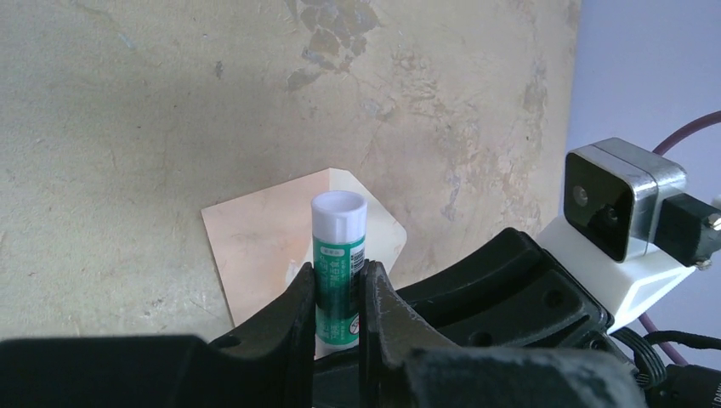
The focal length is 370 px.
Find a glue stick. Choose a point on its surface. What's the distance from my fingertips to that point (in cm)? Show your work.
Where the fingertips would meet: at (346, 267), depth ≈ 14.8 cm
Glue stick: at (338, 207), depth ≈ 12.3 cm
Forward = object depth - fingertip depth = 12.3 - 14.8 = -2.5 cm
Right of the fingertips ≈ -0.1 cm
Down from the fingertips ≈ -2.4 cm
Straight-line distance = √(forward² + right² + down²) = √((-2.5)² + (-0.1)² + (-2.4)²) = 3.5 cm
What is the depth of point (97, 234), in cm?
21.2
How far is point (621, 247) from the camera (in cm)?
15.0
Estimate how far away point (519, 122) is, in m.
0.54
